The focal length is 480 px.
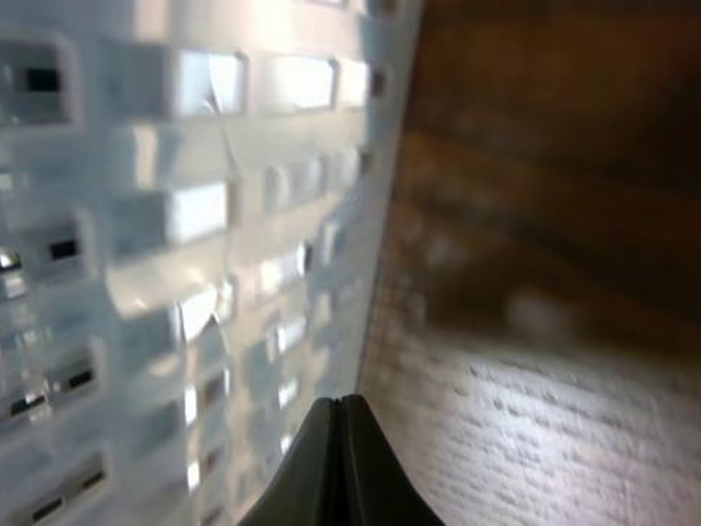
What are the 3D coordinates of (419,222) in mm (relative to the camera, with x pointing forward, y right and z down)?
(104, 15, -9)

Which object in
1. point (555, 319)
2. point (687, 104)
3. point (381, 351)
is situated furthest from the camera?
point (381, 351)

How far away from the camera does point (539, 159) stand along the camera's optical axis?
0.087 m

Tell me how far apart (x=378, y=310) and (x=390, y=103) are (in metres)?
0.049

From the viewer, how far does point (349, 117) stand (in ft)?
0.315

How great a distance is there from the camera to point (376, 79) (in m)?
0.095

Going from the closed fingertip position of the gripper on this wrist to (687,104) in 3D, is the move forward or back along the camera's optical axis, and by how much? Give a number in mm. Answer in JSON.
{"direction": "back", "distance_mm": 21}

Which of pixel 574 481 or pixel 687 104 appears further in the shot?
pixel 574 481

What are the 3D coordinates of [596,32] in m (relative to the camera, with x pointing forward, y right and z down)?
(0.077, 0.039, -0.037)

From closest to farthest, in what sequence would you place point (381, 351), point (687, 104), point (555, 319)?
point (687, 104), point (555, 319), point (381, 351)

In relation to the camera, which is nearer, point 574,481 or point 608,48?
point 608,48

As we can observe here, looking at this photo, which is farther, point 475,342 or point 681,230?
point 475,342

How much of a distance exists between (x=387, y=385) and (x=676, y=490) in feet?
0.203

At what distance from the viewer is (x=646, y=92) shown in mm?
76

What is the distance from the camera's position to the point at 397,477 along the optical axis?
0.064m

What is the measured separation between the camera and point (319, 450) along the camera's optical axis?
71 mm

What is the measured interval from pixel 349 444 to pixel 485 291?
4.5 centimetres

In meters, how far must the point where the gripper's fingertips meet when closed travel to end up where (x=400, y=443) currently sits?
0.038

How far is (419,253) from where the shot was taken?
0.106m

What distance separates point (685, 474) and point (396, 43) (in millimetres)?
98

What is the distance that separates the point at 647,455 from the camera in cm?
9.2

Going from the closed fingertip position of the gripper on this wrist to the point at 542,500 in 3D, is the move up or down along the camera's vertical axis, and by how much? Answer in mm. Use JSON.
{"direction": "down", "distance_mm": 19}

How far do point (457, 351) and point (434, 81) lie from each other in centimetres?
5.8

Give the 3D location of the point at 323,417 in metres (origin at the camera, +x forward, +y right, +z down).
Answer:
(0.083, -0.005, 0.027)

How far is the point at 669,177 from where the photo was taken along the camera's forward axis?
3.05 inches

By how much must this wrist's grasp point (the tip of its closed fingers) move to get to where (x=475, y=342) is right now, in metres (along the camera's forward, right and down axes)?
(0.010, 0.031, -0.017)

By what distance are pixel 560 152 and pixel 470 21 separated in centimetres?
2.9
